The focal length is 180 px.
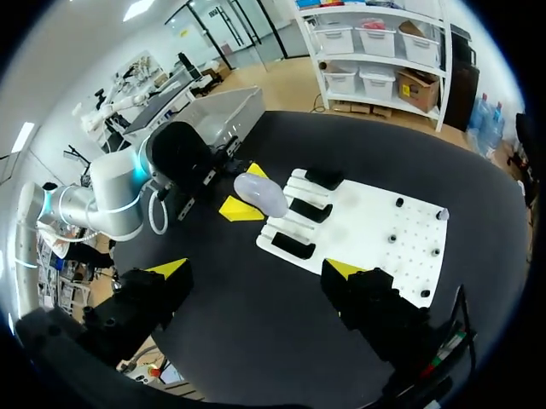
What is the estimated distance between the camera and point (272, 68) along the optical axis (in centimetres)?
256.7

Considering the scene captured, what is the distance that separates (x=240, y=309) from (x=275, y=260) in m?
0.099

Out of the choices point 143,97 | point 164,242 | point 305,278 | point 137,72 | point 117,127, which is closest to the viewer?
point 305,278

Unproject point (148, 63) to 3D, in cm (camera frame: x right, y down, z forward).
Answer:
(-248.9, -297.3, 249.9)

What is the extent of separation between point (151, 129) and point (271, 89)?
1658 millimetres

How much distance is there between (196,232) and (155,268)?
0.285 m

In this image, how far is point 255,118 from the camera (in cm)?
46.7

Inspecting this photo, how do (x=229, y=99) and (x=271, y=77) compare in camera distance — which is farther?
(x=271, y=77)

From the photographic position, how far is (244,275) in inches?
10.62

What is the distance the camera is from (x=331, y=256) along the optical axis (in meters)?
0.231

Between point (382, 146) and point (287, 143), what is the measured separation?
20.7 centimetres

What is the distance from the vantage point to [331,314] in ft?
0.632

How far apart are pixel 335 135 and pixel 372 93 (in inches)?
51.37

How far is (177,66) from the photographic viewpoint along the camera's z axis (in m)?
2.913

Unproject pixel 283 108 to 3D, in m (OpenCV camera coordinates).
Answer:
(0.228, -0.975, 1.770)

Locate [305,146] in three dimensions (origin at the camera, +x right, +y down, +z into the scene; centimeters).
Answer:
(9.1, -11.1, 36.1)

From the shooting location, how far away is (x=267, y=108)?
188.6 cm

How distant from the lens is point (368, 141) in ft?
1.000

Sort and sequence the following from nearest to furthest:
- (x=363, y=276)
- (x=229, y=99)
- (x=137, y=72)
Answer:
(x=363, y=276), (x=229, y=99), (x=137, y=72)

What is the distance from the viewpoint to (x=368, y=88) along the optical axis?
107.9 centimetres

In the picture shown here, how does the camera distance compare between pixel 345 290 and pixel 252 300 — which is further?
pixel 252 300

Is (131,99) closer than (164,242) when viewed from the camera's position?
No

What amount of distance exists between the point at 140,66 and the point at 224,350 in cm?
453.6
